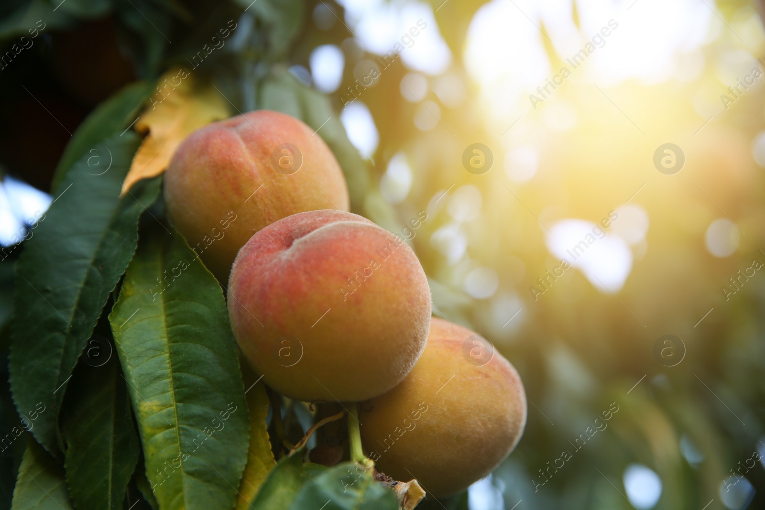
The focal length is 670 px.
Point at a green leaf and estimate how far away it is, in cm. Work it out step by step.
Position in the image: (72, 276)
Opposite edges: (33, 433), (125, 135)
Size in pixels = √((125 − 33)² + (433 − 135)²) = 312 px
Physical size ≈ 11.5 cm
Depth = focal length × physical size ÷ size in pixels = 670 × 11.5 ÷ 312 = 24.7 cm
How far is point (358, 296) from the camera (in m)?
0.20
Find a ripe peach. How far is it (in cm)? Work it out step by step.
Position in the image: (329, 307)
Opposite edges: (233, 268), (424, 345)
Size in pixels = √((424 − 233)² + (345 − 268)²) = 206 px
Physical size ≈ 6.4 cm
Depth = focal length × physical size ÷ size in pixels = 670 × 6.4 ÷ 206 = 20.8 cm
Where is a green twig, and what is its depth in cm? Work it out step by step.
Position in the image: (356, 439)
Opposite edges: (350, 405), (362, 465)
Size in pixels = √((362 − 350)² + (465 − 405)²) = 61 px
Physical size ≈ 1.9 cm
Depth = focal length × physical size ÷ size in pixels = 670 × 1.9 ÷ 61 = 20.9 cm
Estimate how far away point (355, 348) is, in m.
0.20
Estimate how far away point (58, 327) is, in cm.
23.9
